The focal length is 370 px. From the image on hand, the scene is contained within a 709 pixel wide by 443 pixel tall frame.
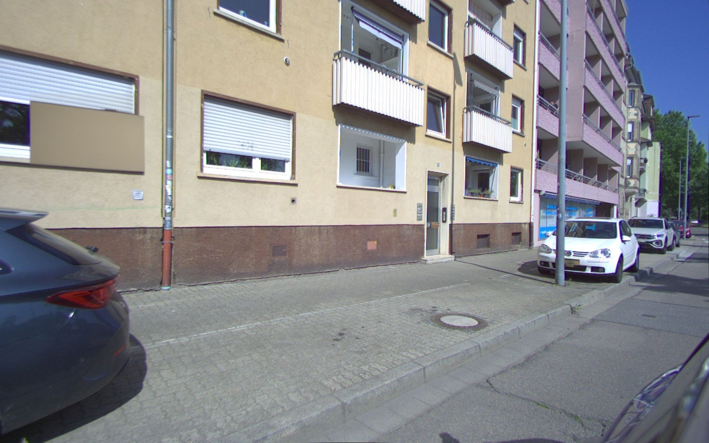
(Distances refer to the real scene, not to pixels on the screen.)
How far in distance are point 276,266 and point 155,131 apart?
318 centimetres

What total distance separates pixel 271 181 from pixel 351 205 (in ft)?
7.31

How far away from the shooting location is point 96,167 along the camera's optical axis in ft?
17.5

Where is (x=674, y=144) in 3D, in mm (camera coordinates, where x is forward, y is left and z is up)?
(66032, -58472, 12585)

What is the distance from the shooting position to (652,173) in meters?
49.9

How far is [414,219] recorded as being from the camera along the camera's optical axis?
10.5 m

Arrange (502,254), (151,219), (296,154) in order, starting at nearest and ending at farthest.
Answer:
(151,219), (296,154), (502,254)

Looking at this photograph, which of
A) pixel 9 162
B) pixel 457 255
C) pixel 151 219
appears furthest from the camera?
pixel 457 255

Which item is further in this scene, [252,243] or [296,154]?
[296,154]

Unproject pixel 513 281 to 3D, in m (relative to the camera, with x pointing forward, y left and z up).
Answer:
(8.23, -3.67, -1.38)

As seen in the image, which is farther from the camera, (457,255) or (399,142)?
(457,255)

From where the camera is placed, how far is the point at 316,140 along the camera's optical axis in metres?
7.98

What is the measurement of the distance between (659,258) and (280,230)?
1395 centimetres

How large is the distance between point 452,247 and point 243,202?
7.45m

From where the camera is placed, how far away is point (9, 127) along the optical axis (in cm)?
855

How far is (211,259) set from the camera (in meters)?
6.46

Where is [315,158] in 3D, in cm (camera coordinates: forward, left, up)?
(800, 74, 123)

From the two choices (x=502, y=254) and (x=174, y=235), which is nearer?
(x=174, y=235)

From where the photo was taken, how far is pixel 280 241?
7.48 meters

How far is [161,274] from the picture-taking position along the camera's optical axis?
5.91 m

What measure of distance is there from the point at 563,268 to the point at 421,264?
344cm

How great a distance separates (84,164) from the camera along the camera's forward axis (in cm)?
521

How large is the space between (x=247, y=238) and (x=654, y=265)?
488 inches
